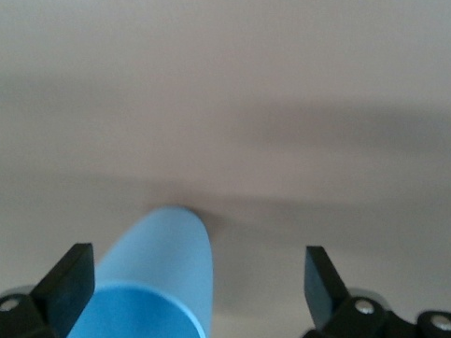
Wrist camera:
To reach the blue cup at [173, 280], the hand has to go left.
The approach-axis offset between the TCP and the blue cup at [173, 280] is 20 mm.
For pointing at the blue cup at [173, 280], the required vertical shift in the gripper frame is down.
